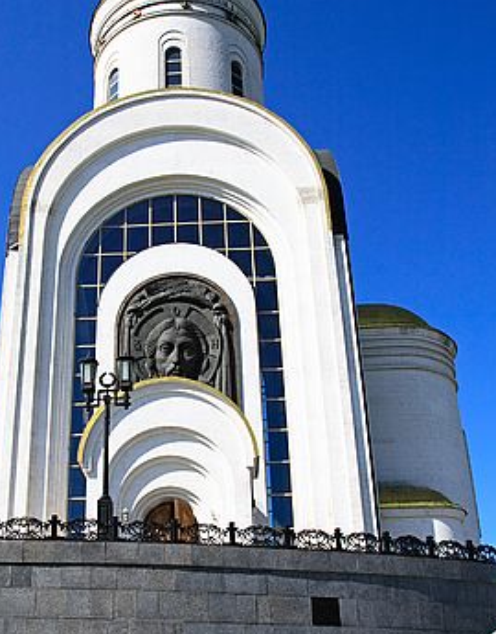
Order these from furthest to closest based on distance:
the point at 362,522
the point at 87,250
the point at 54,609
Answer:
1. the point at 87,250
2. the point at 362,522
3. the point at 54,609

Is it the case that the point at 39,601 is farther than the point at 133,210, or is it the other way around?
the point at 133,210

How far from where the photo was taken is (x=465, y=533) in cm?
2345

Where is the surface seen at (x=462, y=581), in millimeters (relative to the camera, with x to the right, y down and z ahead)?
(4113, 5094, 15942)

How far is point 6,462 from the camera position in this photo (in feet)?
64.1

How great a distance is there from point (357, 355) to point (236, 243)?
16.1ft

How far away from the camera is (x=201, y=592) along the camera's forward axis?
46.2ft

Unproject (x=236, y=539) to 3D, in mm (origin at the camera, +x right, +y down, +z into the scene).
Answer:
(-235, 4343, 16060)

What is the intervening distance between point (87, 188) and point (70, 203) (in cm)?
65

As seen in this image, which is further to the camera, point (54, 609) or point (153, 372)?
point (153, 372)

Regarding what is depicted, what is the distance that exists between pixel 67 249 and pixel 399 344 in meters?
10.6

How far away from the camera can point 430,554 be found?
52.7ft

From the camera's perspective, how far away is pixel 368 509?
19639mm

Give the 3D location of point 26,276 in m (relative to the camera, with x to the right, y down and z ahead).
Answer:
(-5.88, -1.06, 22.07)

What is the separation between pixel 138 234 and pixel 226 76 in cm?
797

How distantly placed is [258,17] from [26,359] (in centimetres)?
1709

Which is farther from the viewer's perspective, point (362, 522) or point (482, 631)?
point (362, 522)

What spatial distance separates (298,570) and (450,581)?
10.5ft

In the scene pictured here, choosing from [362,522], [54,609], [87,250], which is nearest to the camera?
[54,609]

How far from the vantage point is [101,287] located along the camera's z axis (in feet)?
75.4

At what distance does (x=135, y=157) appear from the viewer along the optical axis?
80.6ft

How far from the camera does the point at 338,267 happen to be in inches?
887

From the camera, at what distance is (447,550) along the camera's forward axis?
56.0ft
